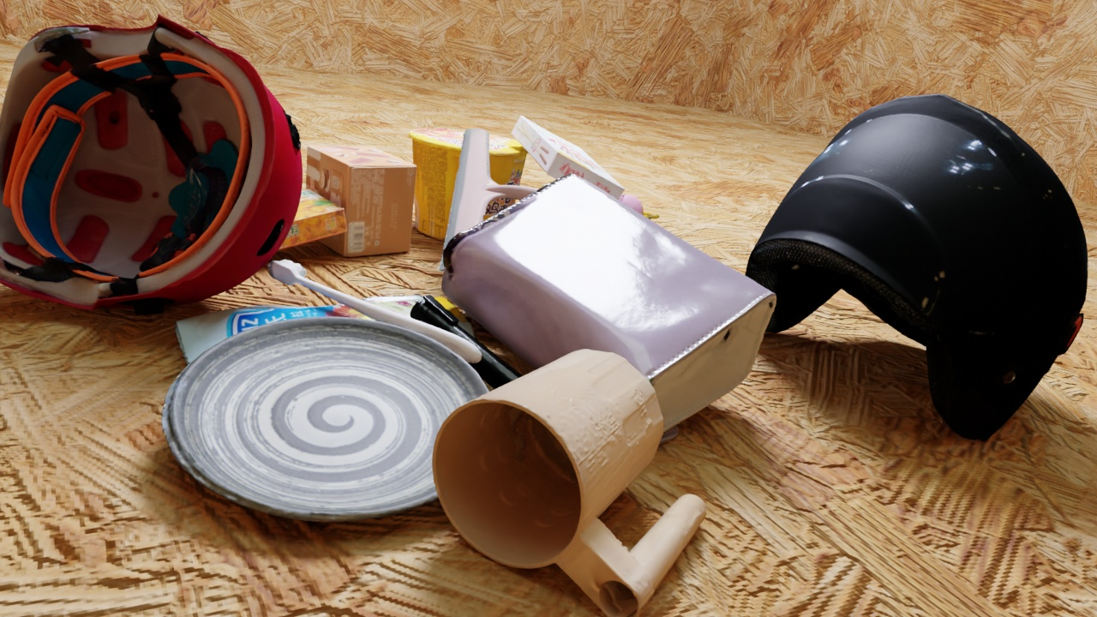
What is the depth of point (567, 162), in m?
0.827
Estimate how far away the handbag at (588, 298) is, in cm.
56.0
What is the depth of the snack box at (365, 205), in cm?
81.1
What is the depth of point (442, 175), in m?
0.849
